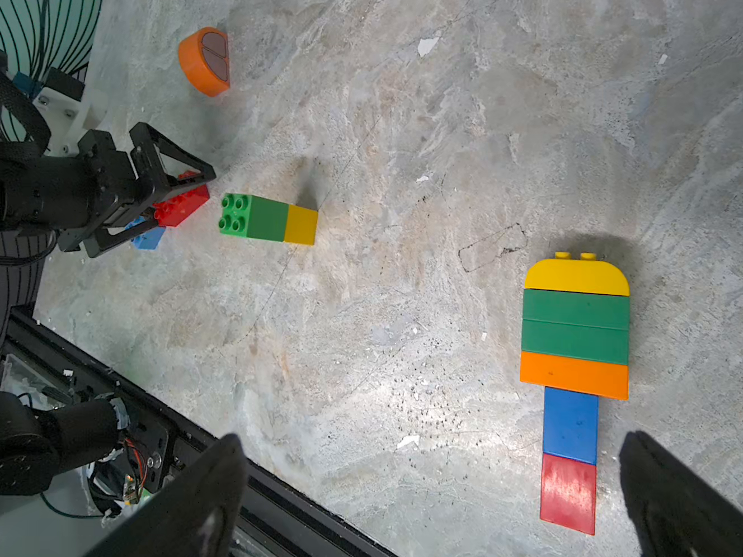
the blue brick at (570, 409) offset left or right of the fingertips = Right by 9.0 centimeters
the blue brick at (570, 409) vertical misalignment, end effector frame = Down by 10.7 centimeters
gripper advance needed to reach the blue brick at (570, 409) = 10.7 centimeters
